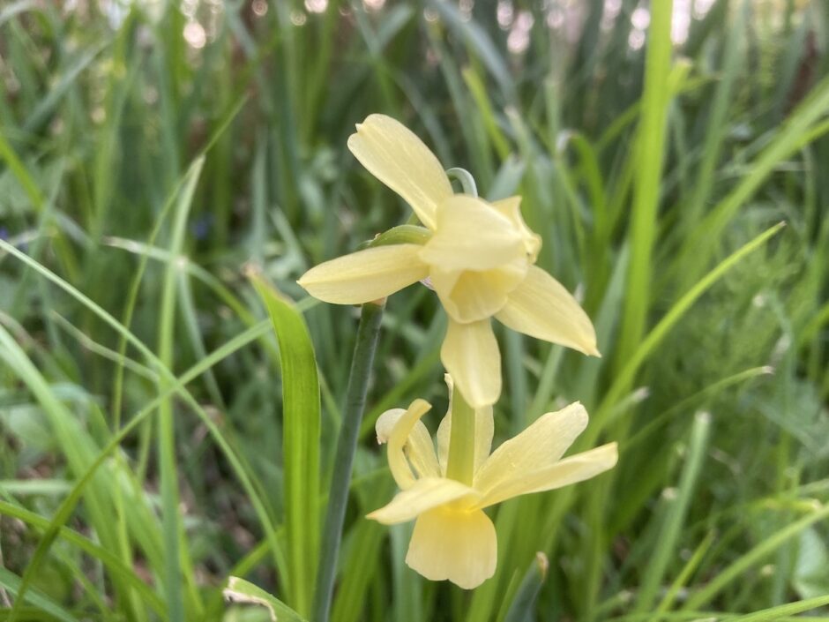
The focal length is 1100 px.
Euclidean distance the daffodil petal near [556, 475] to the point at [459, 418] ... 2.0 centimeters
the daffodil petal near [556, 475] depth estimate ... 18.3 centimeters
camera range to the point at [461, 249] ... 17.3 centimeters
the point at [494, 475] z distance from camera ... 19.7 centimeters
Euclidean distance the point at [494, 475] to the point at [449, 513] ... 1.1 centimeters
